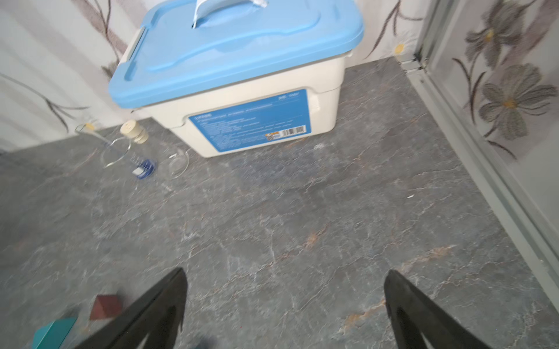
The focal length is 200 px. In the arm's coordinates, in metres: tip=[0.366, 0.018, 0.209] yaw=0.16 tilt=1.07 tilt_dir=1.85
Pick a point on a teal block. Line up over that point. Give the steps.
Teal block: at (49, 336)
Spot straight below the gripper: (315, 301)
Gap right in the image ≈ -0.393 m
Gap up in the image ≈ -0.044 m
Image right, in the arm's axes = (cos(yaw), sin(yaw)) = (cos(0.16), sin(0.16)) = (0.987, 0.159)
Image up, in the arm's axes = (-sin(yaw), cos(yaw)) = (-0.159, 0.987)
Move = gap right × image right + gap up × image up = -0.393 × (0.987, 0.159) + (-0.044) × (-0.159, 0.987) = (-0.381, -0.106) m
Target = tip + move = (0.366, 0.018) + (-0.381, -0.106) = (-0.015, -0.088) m
Length of the move = √((-0.381)² + (-0.106)²) = 0.395 m
Lined up to begin with (within 0.02 m)? 0.395 ≥ 0.02, so no
